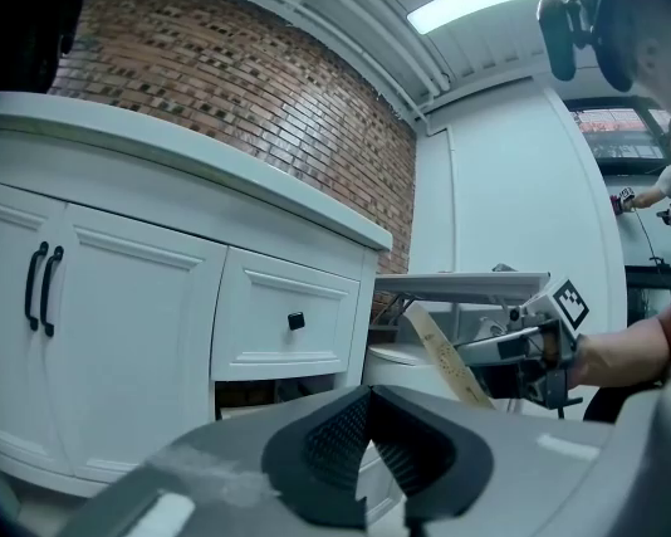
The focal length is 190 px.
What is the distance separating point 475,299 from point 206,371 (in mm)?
934

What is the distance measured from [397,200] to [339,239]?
3.472ft

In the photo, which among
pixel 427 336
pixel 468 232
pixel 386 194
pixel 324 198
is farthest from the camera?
pixel 386 194

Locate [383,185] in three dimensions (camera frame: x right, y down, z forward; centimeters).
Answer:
(31.7, -57.0, 121.8)

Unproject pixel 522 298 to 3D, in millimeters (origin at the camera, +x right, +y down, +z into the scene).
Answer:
(684, 98, 499)

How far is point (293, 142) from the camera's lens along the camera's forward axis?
859mm

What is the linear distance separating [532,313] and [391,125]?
1.73m

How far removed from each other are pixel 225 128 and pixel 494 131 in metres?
1.73

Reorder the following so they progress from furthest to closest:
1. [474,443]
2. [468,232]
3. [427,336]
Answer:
[468,232] → [427,336] → [474,443]

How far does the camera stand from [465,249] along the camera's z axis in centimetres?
100.9

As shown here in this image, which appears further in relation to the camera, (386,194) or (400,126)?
(400,126)

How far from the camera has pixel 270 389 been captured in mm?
701

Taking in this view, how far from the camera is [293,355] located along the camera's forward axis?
1.154 feet

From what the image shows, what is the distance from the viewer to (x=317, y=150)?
3.063 feet

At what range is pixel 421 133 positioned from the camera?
1.52 metres

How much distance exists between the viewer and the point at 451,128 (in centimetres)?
127.8

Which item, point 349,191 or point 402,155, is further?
point 402,155

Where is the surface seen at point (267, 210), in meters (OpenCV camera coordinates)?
(-0.125, -0.106, 0.338)

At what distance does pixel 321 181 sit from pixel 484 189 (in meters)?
1.04

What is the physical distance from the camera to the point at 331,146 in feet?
3.23

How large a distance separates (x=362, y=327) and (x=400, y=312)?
0.71 metres

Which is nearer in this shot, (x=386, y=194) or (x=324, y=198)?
(x=324, y=198)

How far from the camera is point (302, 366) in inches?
14.10
